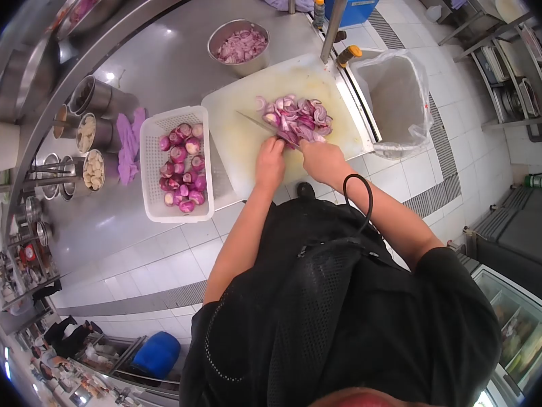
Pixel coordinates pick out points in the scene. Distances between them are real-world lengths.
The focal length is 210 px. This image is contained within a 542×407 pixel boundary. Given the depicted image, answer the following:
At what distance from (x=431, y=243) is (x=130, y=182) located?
88.4 cm

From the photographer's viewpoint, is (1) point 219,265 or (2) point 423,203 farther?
(2) point 423,203

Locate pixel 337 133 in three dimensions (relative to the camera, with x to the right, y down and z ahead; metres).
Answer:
(0.184, -0.192, 0.530)

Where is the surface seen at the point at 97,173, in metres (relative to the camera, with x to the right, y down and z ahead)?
(-0.602, -0.098, 0.530)

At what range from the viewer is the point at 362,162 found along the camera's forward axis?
132.6cm

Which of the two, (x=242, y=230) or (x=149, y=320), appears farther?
(x=149, y=320)

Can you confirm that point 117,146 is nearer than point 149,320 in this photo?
Yes

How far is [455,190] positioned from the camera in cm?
125.4

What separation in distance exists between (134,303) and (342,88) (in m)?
2.448

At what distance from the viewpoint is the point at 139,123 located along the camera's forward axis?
581 millimetres

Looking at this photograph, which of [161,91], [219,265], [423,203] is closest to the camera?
[219,265]

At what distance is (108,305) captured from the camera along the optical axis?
1.740 metres

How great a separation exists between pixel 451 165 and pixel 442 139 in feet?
0.783

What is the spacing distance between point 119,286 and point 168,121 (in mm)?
2087

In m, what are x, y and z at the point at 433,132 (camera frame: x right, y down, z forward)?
(1.321, -0.568, 1.235)

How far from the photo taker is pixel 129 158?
1.918ft

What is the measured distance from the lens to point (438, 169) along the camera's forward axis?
126.9 cm

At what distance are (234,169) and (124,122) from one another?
47.9 cm

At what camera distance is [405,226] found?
12.86 inches

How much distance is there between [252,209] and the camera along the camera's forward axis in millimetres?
497

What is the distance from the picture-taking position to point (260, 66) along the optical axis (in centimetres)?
51.7

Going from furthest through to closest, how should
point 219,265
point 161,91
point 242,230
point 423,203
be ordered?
point 423,203, point 161,91, point 242,230, point 219,265

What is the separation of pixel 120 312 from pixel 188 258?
4.600 feet
